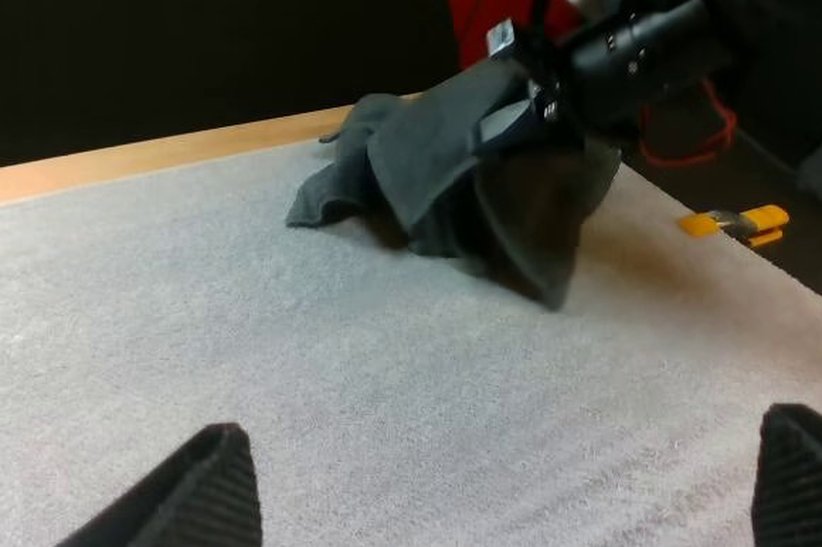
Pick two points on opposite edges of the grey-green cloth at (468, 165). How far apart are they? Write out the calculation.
Real size ≈ 22.9 cm
Edges: (342, 126), (595, 205)
Apparent size = √((595 − 342)² + (205 − 126)²) = 265 px
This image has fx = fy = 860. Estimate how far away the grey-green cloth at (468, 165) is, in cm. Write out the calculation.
Depth = focal length × real size ÷ apparent size = 860 × 22.9 ÷ 265 = 74.3 cm
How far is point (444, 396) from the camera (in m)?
0.592
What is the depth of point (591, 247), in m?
0.768
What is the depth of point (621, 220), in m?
0.813
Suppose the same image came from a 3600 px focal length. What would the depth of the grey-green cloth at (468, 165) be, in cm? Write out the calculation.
Depth = focal length × real size ÷ apparent size = 3600 × 22.9 ÷ 265 = 311.1 cm
